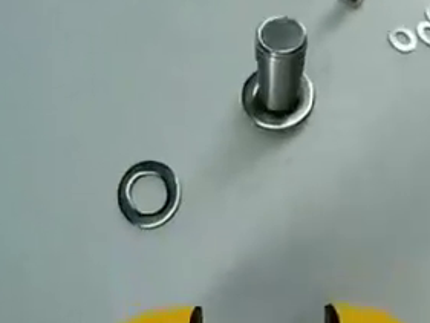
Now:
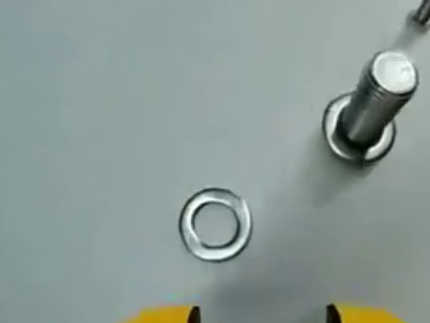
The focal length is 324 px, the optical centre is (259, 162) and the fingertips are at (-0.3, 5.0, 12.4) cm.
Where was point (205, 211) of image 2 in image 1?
[140, 182]
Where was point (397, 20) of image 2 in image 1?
out of view
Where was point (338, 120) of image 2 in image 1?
[257, 91]
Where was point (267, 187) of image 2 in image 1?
[194, 157]
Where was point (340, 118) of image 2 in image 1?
[258, 89]
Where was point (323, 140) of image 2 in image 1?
[243, 110]
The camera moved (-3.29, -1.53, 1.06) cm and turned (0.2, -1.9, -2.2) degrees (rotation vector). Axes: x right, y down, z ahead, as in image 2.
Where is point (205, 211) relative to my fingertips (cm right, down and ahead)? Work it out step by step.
Same point in image 1: (140, 182)
Lens distortion: too large to triangulate
Depth ≈ 16.1 cm
Right of the camera = (x − centre x) × depth ÷ focal length = (205 − 259) × 16.1 ÷ 324 = -2.7 cm
Down from the camera = (y − centre y) × depth ÷ focal length = (211 − 162) × 16.1 ÷ 324 = 2.4 cm
From the fingertips = (right, down, depth) − fingertips = (-2.7, 2.4, 16.1) − (-0.3, 5.0, 12.4) = (-2.4, -2.6, 3.7) cm
Would closing now pinch that exact spot? no
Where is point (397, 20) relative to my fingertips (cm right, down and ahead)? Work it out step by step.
Same point in image 1: out of view, so can't triangulate
Depth ≈ 18.3 cm
Right of the camera ≈ 9.0 cm
Down from the camera ≈ -9.2 cm
From the fingertips = (right, down, depth) − fingertips = (9.0, -9.2, 18.3) − (-0.3, 5.0, 12.4) = (9.3, -14.2, 5.9) cm
Would closing now pinch that exact spot? no
